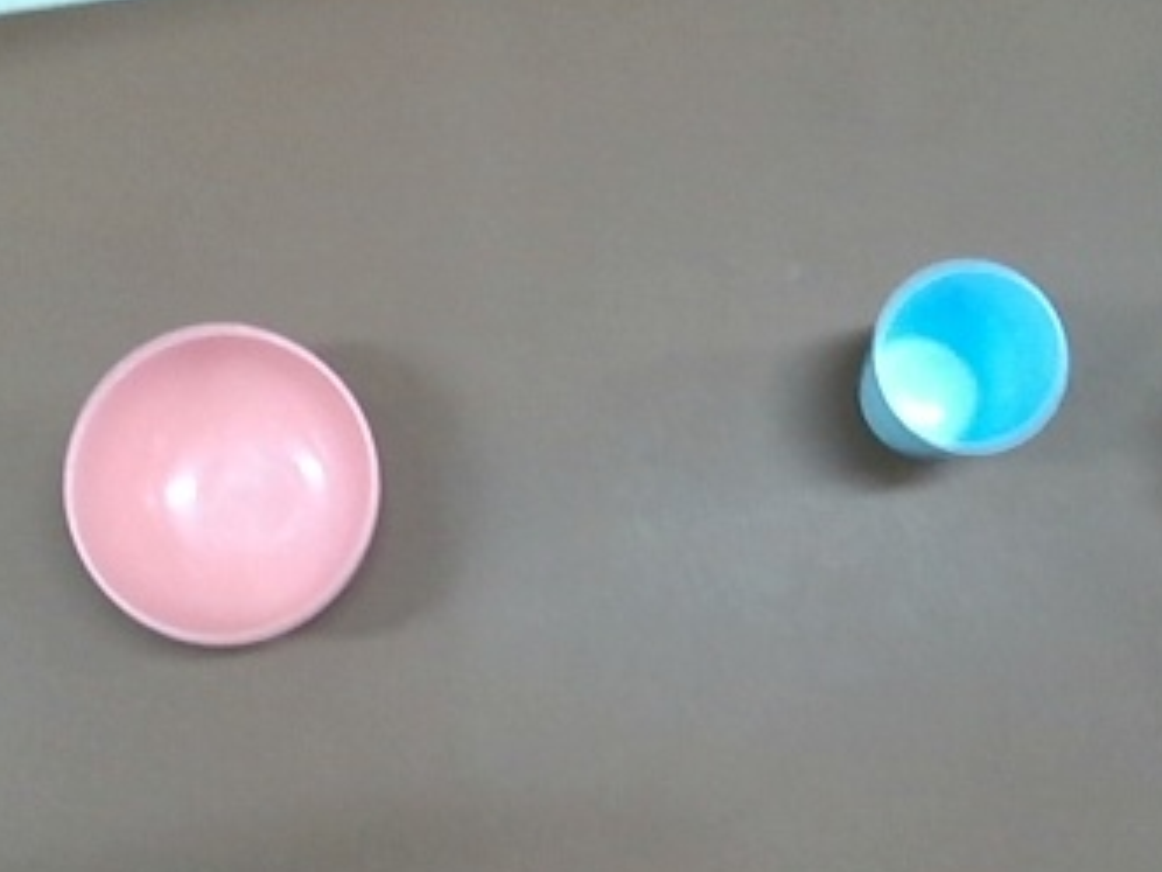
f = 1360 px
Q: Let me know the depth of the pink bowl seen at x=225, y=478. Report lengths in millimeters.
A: 609
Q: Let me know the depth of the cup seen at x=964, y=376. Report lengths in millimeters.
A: 606
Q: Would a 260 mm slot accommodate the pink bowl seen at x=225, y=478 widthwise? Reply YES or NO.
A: YES
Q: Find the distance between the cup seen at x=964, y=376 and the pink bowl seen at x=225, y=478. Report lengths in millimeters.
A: 334
